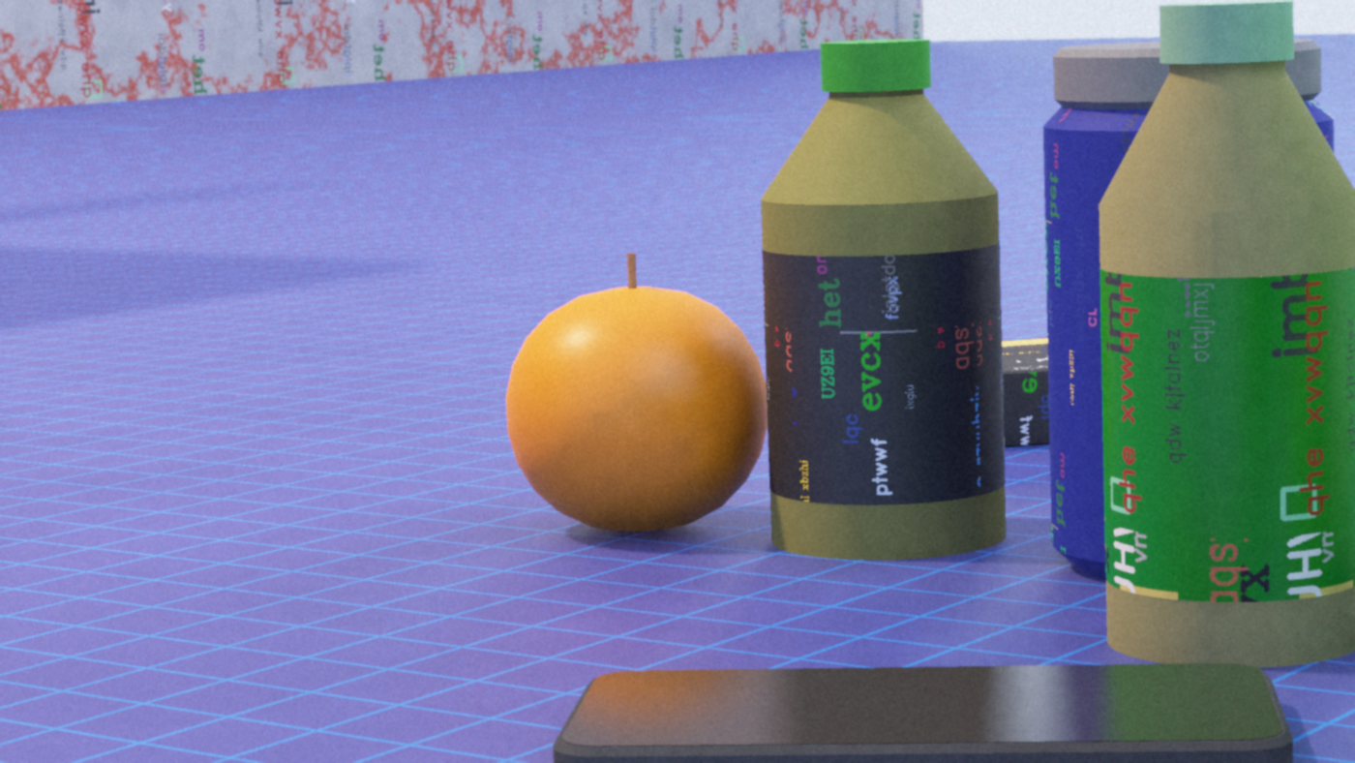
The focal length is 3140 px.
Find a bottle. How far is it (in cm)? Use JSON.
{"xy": [883, 323], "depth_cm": 83.5}
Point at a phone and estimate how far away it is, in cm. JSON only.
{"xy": [931, 716], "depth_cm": 63.3}
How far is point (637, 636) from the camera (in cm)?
75.8
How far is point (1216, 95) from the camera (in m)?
0.699
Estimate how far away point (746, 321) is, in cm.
142.1
